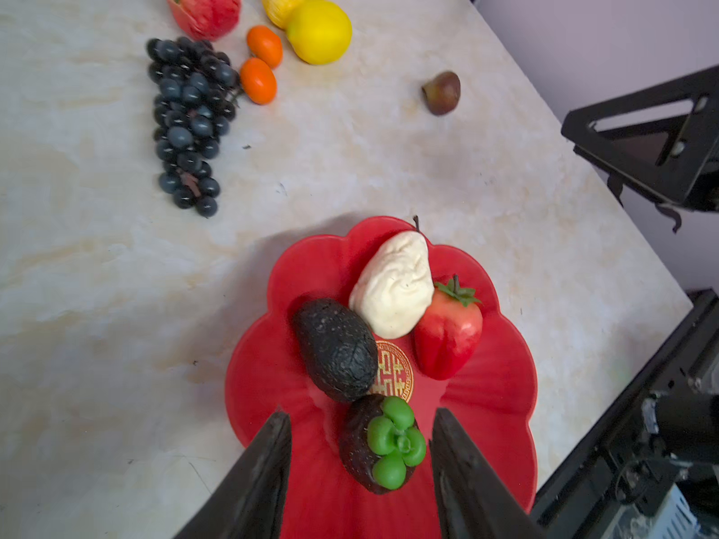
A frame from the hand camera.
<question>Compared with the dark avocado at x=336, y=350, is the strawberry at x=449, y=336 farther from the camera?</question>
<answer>yes</answer>
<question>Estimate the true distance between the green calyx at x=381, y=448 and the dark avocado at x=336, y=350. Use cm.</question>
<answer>The distance is about 6.6 centimetres.</answer>
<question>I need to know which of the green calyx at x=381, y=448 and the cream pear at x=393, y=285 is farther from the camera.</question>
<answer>The cream pear.</answer>
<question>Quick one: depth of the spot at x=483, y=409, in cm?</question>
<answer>Around 27.9 centimetres.</answer>
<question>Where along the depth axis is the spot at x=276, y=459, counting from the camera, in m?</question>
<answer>The camera is 0.082 metres from the spot at x=276, y=459.</answer>
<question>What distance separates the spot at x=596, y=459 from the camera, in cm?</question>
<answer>Maybe 32.7 centimetres.</answer>
